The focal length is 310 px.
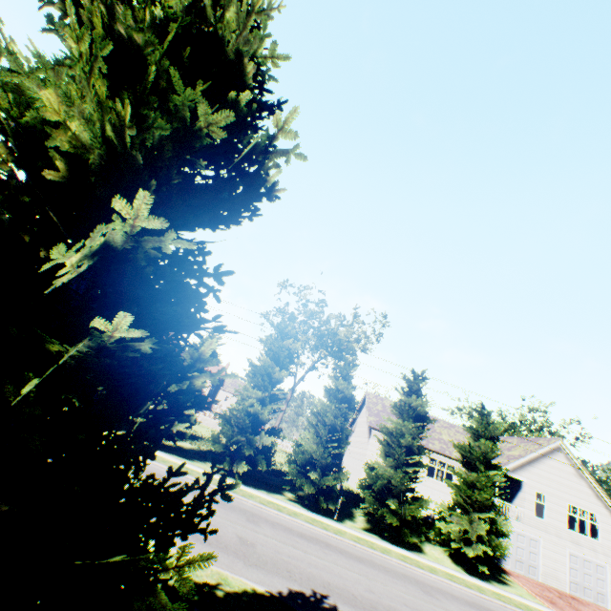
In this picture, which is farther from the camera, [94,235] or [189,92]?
[189,92]

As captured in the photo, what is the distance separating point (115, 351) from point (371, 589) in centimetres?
1294

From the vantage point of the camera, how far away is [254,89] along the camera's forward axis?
4473mm

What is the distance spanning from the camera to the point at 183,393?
3256 millimetres

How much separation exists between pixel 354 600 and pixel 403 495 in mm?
13774

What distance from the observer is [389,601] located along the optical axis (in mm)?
10422

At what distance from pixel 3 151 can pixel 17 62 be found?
1226 millimetres

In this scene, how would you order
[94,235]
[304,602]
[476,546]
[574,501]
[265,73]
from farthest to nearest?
1. [574,501]
2. [476,546]
3. [304,602]
4. [265,73]
5. [94,235]

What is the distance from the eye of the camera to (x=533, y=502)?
85.4 feet

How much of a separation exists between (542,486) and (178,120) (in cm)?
3664

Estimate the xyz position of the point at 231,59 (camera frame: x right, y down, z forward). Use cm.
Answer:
(-96, -318, 396)

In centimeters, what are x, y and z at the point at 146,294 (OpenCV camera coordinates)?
(-186, -13, 357)

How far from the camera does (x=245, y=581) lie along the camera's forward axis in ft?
26.1

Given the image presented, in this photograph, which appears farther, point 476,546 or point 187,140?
point 476,546

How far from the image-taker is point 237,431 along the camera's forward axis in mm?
21906

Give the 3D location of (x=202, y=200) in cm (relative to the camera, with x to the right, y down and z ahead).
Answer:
(-136, -139, 405)

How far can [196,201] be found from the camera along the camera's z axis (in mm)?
4059

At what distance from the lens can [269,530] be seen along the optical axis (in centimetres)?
1304

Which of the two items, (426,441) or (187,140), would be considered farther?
(426,441)

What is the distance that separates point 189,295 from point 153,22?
10.6 feet

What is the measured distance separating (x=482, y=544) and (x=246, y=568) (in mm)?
18213

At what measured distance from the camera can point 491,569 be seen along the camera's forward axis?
70.4 feet

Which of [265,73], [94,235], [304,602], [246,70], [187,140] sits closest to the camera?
[94,235]
